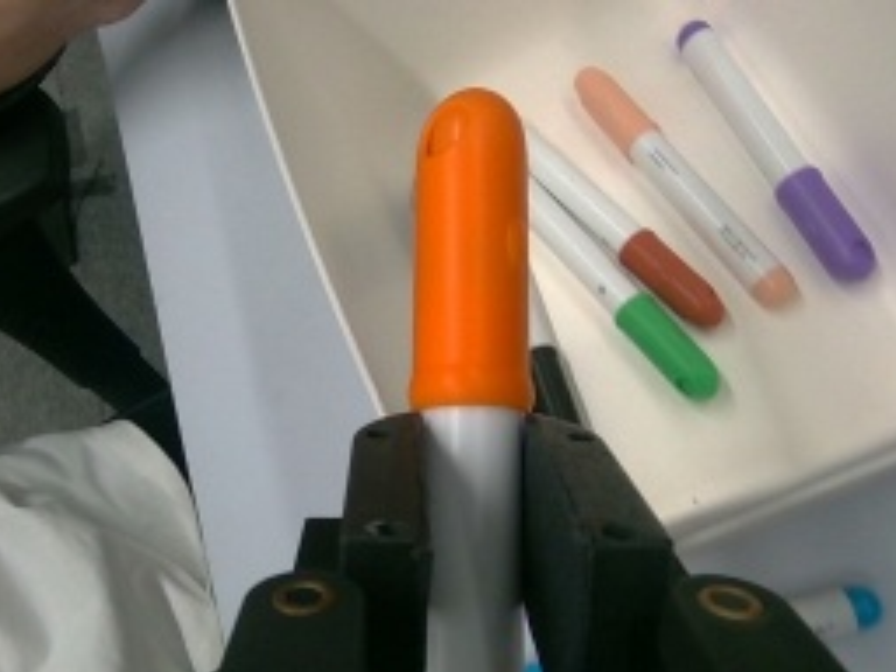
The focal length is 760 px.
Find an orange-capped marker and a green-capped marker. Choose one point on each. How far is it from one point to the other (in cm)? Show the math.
Orange-capped marker: at (467, 264), depth ≈ 10.4 cm
Green-capped marker: at (638, 306), depth ≈ 28.9 cm
Gap across the image ≈ 8.6 cm
Depth gap = 28.9 − 10.4 = 18.5 cm
Total distance = √(gap across the image² + depth gap²) = √(8.6² + 18.5²) = 20.4 cm
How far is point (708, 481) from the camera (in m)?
0.281
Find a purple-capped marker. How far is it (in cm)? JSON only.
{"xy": [775, 148], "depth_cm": 29.4}
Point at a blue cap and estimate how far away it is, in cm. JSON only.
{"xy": [866, 607], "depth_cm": 25.1}
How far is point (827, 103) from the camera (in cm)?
29.4
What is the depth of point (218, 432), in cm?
36.7
